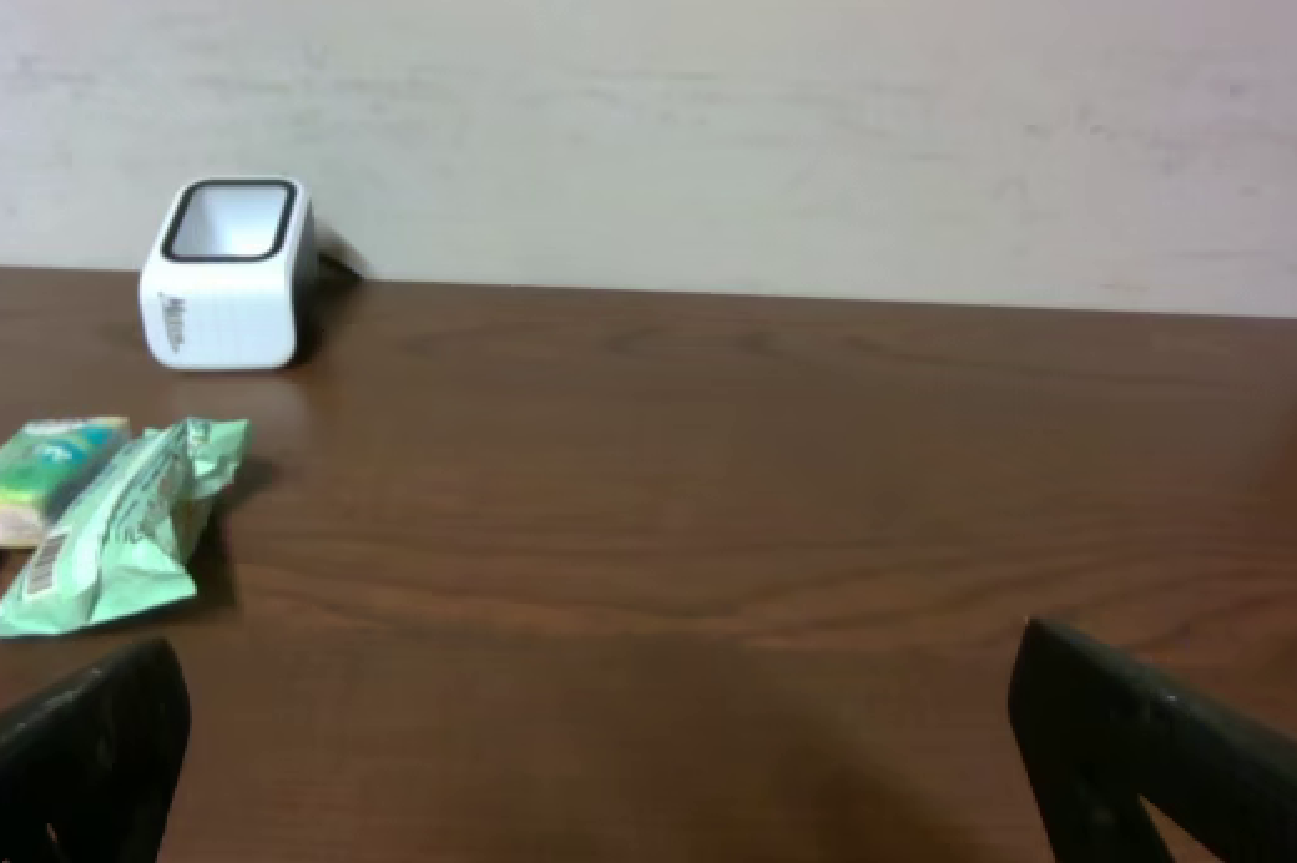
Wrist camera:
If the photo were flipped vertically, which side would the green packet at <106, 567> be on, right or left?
left
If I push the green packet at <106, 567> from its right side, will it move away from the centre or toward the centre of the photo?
away from the centre
